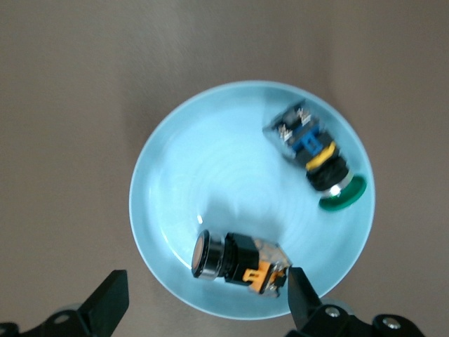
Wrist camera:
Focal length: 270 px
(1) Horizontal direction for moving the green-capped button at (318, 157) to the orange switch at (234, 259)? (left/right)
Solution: left
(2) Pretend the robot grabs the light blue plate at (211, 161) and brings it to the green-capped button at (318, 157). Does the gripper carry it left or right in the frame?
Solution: right
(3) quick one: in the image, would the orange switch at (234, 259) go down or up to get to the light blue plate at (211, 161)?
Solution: up
